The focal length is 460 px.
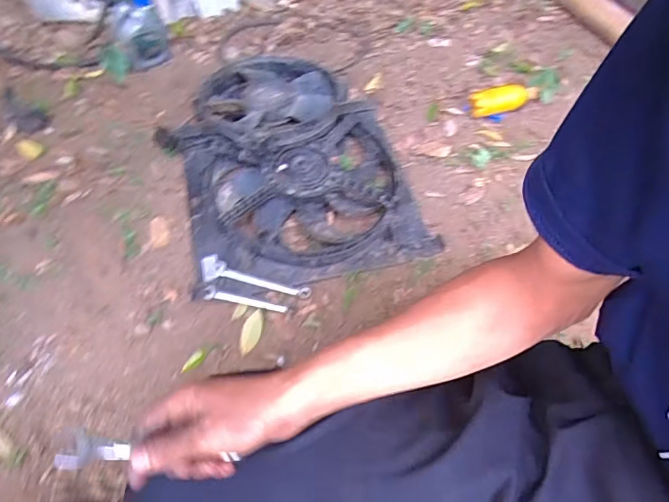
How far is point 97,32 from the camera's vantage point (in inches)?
48.52

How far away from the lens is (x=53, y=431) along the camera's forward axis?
26.32 inches

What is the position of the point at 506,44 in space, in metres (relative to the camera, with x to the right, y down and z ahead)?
(0.486, -0.587, 1.333)

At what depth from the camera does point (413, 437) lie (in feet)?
1.282

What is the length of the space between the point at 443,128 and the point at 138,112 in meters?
0.740

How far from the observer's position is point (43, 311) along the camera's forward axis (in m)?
0.766

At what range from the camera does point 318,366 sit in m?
0.350

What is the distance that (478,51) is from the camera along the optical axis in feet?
4.334

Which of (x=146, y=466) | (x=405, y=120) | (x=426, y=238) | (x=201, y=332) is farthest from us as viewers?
(x=405, y=120)

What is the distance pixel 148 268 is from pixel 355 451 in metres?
0.598

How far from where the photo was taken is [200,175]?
3.148 ft

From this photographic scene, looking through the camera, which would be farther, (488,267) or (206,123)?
(206,123)

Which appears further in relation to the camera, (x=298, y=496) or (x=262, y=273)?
(x=262, y=273)

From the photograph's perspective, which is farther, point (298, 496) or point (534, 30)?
point (534, 30)

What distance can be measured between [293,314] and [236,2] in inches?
40.89

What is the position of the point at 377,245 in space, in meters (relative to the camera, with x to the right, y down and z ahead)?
(0.082, -0.010, 0.886)

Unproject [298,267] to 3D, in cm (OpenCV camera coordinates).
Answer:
(-6.8, 3.0, 84.4)

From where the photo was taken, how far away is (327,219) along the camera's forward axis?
3.009 ft

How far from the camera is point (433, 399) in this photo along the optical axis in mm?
419

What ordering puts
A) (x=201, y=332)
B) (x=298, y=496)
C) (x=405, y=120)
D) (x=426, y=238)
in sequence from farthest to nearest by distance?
(x=405, y=120)
(x=426, y=238)
(x=201, y=332)
(x=298, y=496)

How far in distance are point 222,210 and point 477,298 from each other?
628 mm

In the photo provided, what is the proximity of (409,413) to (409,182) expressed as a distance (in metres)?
0.657

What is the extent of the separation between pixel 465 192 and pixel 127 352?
735mm
